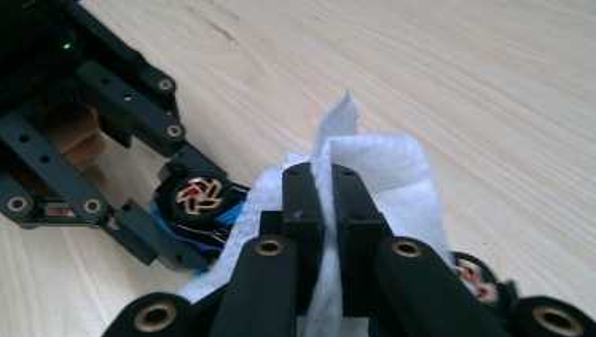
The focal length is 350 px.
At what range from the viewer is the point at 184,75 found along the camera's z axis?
28.3 cm

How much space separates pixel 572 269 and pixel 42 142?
0.242 m

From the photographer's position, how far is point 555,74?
0.267 metres

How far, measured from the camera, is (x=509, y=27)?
1.019 feet

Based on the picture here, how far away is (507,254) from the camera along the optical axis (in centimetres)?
17.7

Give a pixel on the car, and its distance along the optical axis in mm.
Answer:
(195, 206), 143 mm

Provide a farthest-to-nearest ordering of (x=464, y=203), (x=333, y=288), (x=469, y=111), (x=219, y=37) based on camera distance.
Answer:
(x=219, y=37) > (x=469, y=111) > (x=464, y=203) > (x=333, y=288)

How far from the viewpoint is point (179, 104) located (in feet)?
0.852

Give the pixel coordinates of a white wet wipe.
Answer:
(392, 173)

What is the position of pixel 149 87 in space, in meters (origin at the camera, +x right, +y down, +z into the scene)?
(-0.068, -0.037, 0.155)

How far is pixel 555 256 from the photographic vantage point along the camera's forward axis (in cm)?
17.5

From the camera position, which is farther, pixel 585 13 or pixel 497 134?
pixel 585 13

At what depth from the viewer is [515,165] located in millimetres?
212

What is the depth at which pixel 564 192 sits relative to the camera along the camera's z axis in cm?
19.9

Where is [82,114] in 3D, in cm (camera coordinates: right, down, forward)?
(-11.0, -2.7, 17.0)

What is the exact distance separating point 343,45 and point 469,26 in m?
0.116

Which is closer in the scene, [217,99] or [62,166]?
[62,166]

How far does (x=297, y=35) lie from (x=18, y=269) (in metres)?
0.268

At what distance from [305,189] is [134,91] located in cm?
10.8
